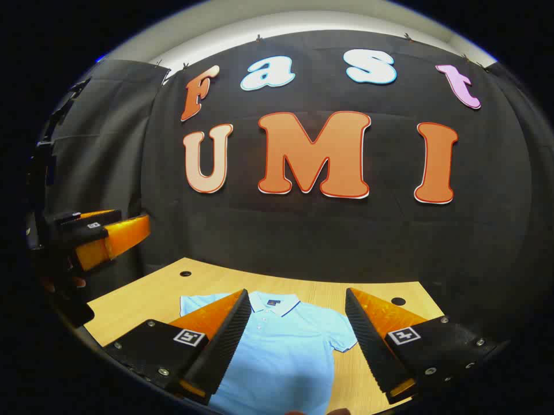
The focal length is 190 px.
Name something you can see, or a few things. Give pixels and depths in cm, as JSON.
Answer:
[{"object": "table", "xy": [155, 294], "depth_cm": 46.1}, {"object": "shirt", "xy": [282, 346], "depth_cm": 30.2}]

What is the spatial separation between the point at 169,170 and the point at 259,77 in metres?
0.584

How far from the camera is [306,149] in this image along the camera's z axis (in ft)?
1.780

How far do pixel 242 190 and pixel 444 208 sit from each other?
70.8 centimetres

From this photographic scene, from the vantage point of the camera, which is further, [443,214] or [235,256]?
[235,256]

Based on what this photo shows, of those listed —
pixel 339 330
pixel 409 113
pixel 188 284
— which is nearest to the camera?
pixel 339 330

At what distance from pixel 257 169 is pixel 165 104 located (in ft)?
2.255

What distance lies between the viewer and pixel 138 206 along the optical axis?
26.05 inches

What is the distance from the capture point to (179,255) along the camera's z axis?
2.521ft

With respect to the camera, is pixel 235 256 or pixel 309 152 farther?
pixel 235 256

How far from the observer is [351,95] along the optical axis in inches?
18.64

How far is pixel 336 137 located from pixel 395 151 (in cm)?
19.2

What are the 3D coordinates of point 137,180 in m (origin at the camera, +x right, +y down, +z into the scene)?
(-0.629, -0.139, 0.644)

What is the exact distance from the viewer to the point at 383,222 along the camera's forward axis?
0.513 metres

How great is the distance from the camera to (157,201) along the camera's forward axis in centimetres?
70.4

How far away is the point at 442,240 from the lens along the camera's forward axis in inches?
17.69

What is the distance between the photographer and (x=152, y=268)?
66.8 centimetres

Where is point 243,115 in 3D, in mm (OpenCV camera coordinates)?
(-130, -384, 600)
